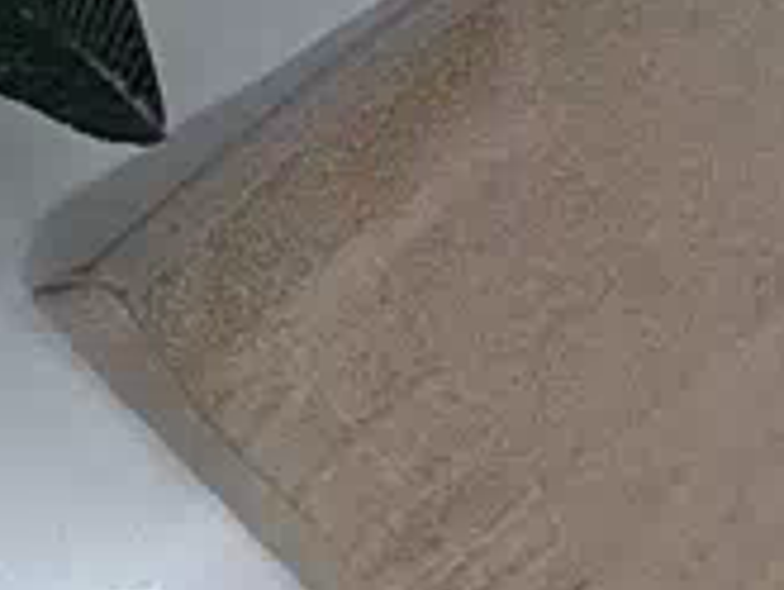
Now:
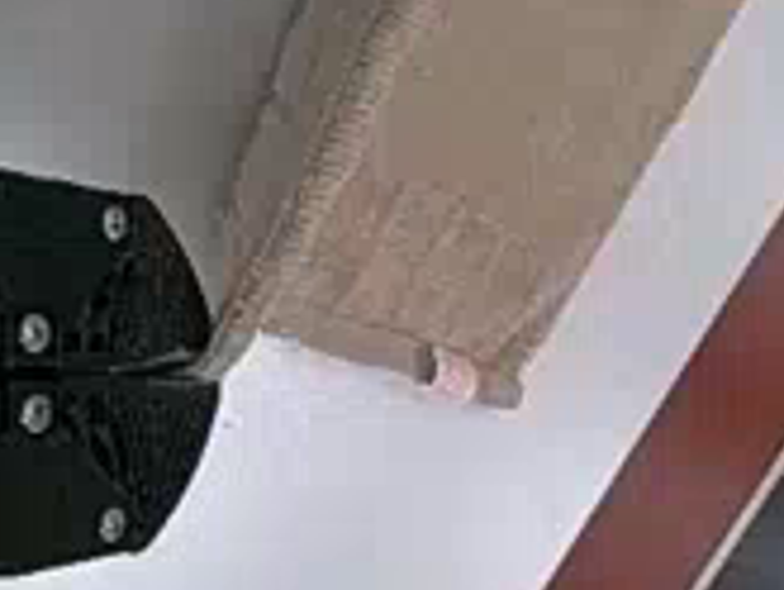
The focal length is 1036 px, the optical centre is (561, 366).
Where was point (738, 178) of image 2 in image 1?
out of view
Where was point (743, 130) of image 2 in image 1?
out of view
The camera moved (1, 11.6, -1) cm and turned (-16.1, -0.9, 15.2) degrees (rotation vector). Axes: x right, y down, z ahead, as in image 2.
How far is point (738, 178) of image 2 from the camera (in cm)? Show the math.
Same point in image 1: out of view, so can't triangulate
Estimated depth ≈ 54.0 cm
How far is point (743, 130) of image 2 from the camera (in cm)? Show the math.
Same point in image 1: out of view, so can't triangulate
Estimated depth ≈ 52.0 cm
